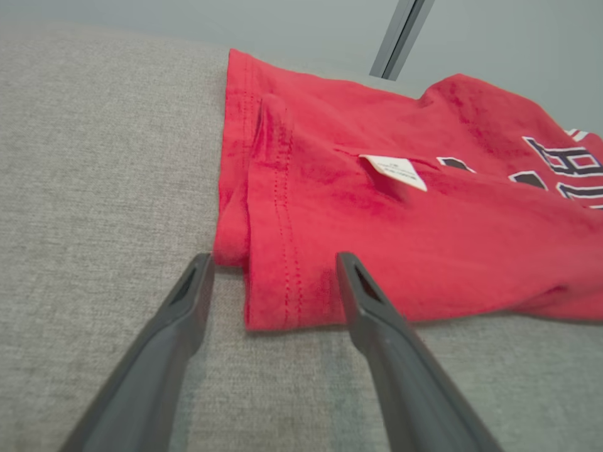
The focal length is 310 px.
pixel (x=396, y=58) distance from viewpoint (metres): 0.592
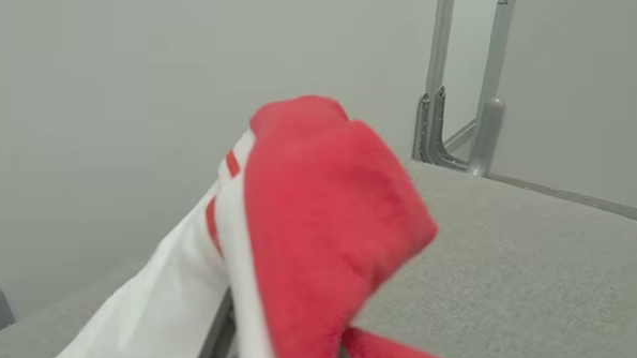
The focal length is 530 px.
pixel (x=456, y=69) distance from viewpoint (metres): 1.208
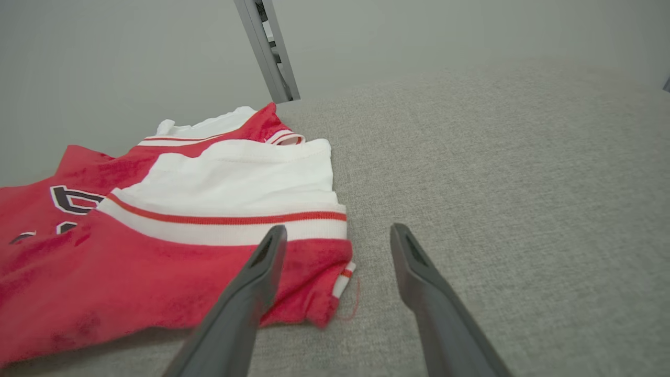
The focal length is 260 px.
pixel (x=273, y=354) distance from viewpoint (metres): 0.107
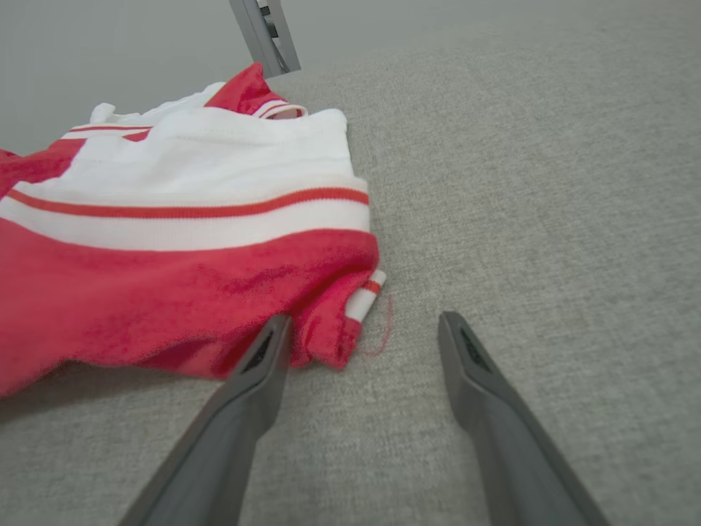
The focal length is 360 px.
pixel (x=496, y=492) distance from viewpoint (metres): 0.065
